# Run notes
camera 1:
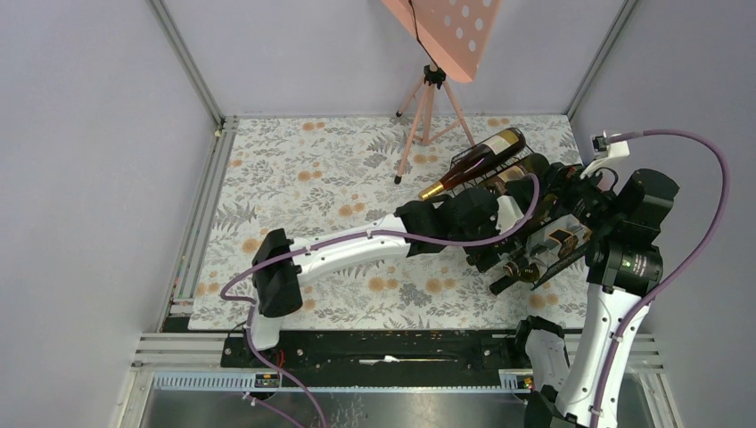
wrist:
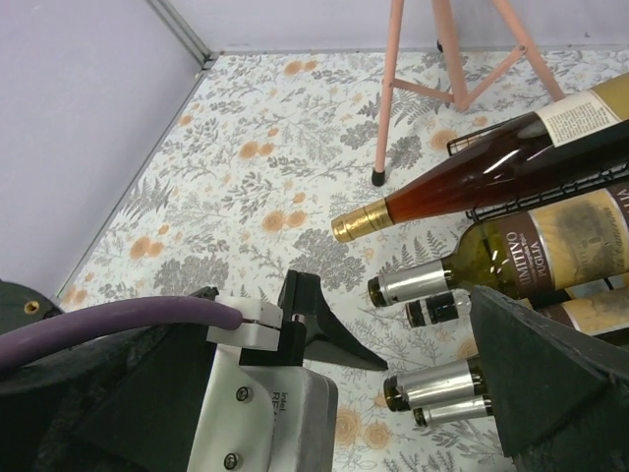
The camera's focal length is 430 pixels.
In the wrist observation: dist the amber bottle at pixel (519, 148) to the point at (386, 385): 232mm
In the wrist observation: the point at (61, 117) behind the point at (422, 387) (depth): 542mm
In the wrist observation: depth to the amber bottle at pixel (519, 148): 358mm
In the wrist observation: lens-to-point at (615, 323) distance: 262mm
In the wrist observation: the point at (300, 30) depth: 844mm
